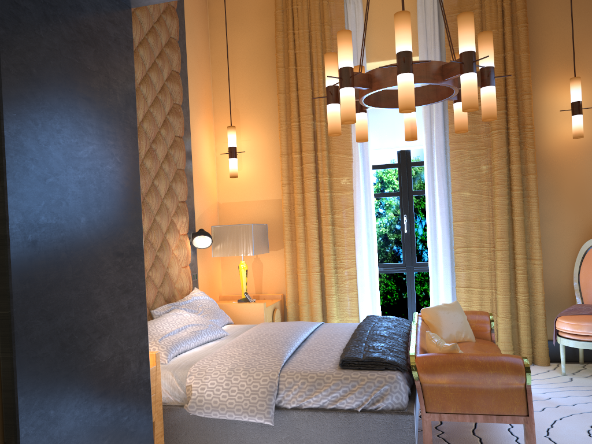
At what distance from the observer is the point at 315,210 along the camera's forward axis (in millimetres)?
5120

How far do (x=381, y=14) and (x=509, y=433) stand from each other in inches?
157

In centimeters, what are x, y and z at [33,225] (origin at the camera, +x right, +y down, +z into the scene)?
(-64, -2, 125)

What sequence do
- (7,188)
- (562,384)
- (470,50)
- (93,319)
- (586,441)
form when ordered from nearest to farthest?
(7,188) → (93,319) → (470,50) → (586,441) → (562,384)

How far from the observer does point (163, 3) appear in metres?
4.40

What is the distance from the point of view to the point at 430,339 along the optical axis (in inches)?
119

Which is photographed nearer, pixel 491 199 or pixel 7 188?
pixel 7 188

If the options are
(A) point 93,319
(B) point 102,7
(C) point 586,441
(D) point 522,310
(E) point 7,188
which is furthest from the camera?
(D) point 522,310

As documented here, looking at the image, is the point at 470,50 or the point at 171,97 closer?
the point at 470,50

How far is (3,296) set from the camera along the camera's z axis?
1.17 meters

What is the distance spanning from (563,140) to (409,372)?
3007 millimetres

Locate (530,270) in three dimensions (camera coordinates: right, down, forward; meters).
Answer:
(2.15, 0.35, 4.71)

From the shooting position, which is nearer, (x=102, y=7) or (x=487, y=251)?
(x=102, y=7)

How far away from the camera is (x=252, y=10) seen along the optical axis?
18.0 ft

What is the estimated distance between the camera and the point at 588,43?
15.4 feet

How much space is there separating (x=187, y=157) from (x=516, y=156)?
3.02 metres

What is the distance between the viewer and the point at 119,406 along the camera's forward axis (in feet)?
5.09

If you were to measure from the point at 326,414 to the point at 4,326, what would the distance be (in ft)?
6.57

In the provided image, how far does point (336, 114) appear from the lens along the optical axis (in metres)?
3.33

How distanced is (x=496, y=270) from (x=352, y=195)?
1.52 metres

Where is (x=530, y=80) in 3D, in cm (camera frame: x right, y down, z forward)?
(212, -138, 464)

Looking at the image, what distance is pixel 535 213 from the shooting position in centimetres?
464

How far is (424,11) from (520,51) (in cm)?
97
